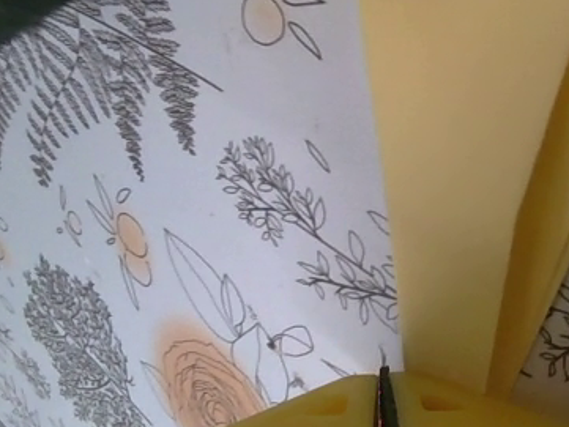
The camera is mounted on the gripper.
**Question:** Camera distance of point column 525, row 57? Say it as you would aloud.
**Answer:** Sixty-two millimetres

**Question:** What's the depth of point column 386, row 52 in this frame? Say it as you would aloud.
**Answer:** Seventy-four millimetres

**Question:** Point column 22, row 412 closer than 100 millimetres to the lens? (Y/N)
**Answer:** N

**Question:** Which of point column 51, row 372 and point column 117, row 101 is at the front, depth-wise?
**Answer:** Point column 117, row 101

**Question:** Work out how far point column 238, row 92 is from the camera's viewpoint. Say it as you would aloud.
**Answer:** Ninety-nine millimetres

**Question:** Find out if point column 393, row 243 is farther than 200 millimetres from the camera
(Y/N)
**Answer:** N

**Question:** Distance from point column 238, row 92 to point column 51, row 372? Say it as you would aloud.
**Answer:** One hundred forty-five millimetres

